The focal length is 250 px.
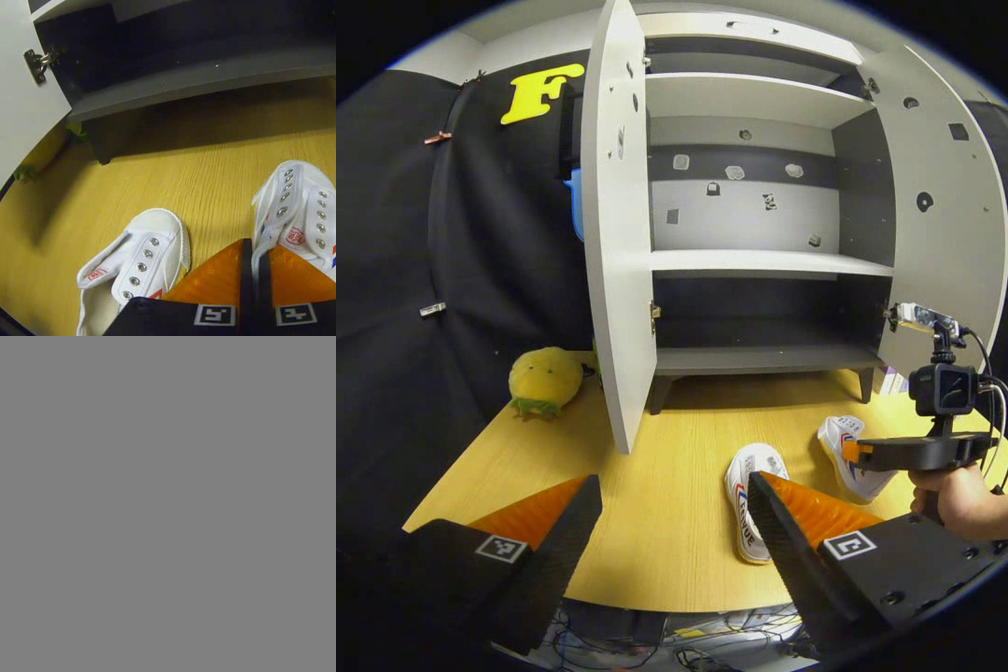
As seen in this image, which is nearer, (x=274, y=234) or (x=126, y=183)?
(x=274, y=234)

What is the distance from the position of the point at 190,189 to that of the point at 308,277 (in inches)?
9.20

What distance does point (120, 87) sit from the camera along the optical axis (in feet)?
1.175

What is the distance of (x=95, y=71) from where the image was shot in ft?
1.421

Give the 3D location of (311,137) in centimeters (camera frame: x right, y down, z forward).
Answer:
(20.3, -4.7, 29.3)

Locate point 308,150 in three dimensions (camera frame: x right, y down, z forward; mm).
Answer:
(189, -24, 280)

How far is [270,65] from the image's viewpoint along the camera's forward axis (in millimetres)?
233

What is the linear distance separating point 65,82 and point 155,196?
25.8cm

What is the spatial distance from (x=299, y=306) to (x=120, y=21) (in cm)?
66.5

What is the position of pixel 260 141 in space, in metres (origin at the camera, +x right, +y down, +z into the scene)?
(0.136, -0.043, 0.330)

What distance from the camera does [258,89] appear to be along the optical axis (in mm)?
442

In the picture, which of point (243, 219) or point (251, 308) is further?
point (243, 219)

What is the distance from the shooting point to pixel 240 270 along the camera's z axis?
11.2 centimetres

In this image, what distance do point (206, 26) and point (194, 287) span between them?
1.805 feet

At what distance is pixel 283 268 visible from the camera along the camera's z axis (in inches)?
4.08

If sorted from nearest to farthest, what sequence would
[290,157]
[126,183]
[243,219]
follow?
[243,219] < [290,157] < [126,183]

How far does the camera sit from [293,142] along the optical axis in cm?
30.1

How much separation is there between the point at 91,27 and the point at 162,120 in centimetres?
28.4

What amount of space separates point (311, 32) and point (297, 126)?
20.9 cm

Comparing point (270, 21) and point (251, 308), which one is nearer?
point (251, 308)

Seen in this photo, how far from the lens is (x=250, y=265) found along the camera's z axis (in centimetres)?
11.5

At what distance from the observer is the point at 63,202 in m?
0.413

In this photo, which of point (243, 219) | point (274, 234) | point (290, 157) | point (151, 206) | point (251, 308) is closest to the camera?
point (251, 308)
